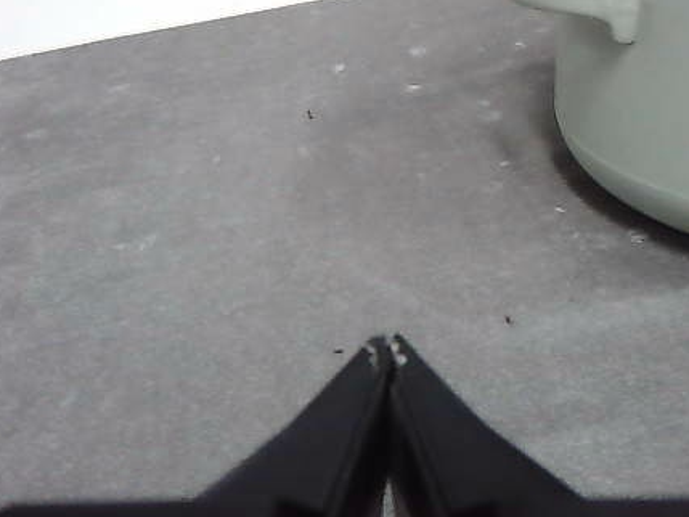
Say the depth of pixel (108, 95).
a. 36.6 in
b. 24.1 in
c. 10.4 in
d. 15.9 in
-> b. 24.1 in
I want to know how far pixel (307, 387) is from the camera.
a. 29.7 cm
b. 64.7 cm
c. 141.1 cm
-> a. 29.7 cm
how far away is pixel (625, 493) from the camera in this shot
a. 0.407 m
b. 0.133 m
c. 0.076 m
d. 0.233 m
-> d. 0.233 m
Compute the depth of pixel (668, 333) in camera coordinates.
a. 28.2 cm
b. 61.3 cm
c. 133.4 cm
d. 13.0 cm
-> a. 28.2 cm
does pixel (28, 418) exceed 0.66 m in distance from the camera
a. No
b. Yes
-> a. No
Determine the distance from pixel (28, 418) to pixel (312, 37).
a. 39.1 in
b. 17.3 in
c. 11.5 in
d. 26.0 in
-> b. 17.3 in
